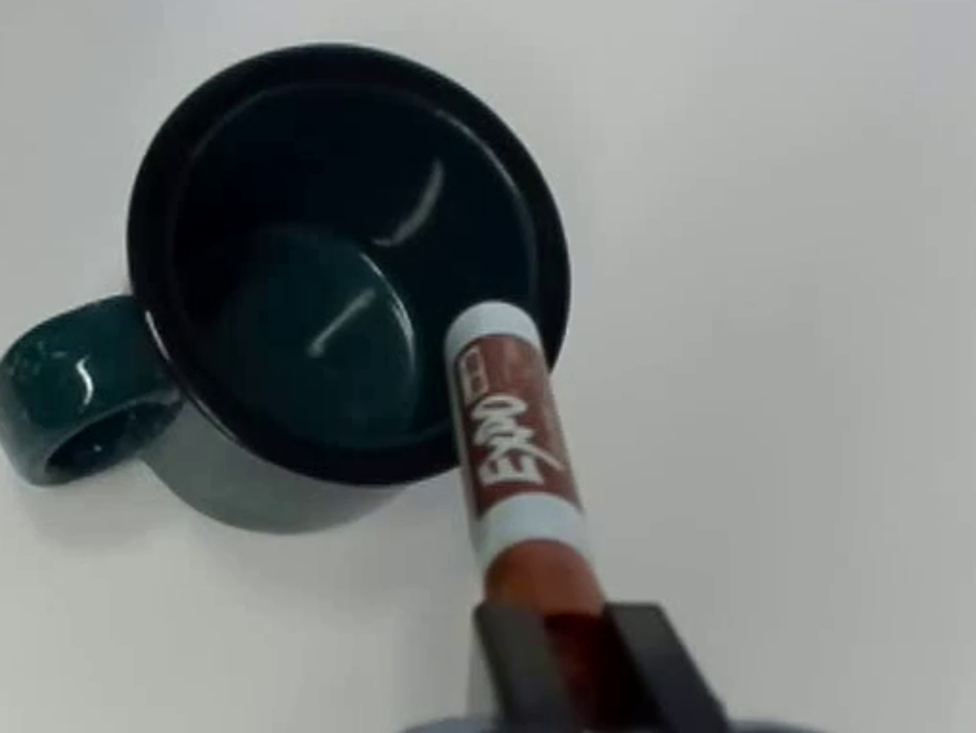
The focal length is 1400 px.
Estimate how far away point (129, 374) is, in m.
0.311
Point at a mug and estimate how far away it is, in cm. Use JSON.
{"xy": [345, 215], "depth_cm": 36.6}
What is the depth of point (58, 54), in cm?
40.5
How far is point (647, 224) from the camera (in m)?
0.438
